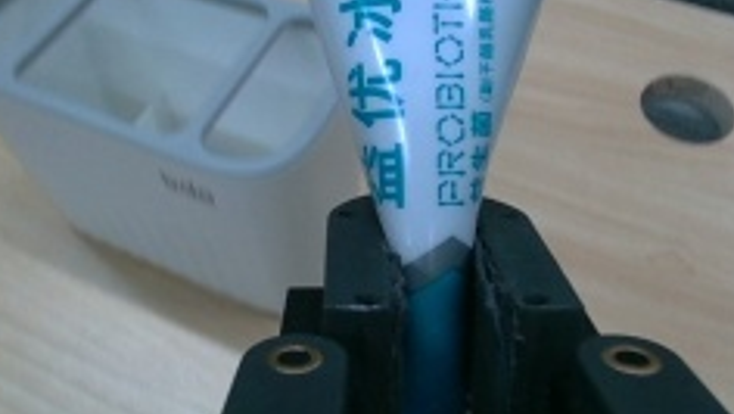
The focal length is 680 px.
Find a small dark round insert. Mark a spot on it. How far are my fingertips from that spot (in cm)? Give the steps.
Where the fingertips would meet: pixel (415, 248), depth ~ 11.2 cm
Small dark round insert: pixel (688, 107), depth ~ 36.4 cm
Forward = object depth - fingertip depth = 36.4 - 11.2 = 25.2 cm
Right of the fingertips ~ 16.8 cm
Down from the fingertips ~ -6.1 cm
Distance = sqrt(forward**2 + right**2 + down**2) = sqrt(25.2**2 + 16.8**2 + (-6.1)**2) = 30.9 cm
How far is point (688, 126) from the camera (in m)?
0.356
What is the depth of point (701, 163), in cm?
34.2
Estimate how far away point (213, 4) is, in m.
0.258
